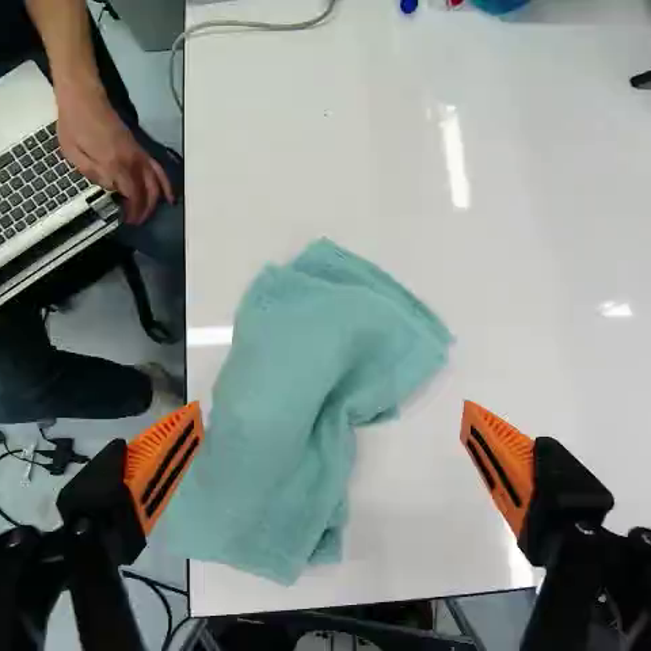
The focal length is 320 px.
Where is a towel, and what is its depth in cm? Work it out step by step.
Position in the image: (307, 393)
Endpoints: (218, 562), (377, 268)
Size in pixels = sqrt((377 - 218)**2 + (562 - 268)**2) = 334 px
True size ~ 24.1 cm
Depth = focal length * true size / size in pixels = 320 * 24.1 / 334 = 23.1 cm
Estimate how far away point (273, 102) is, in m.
0.312
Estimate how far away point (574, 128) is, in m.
0.300
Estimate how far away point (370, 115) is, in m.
0.307
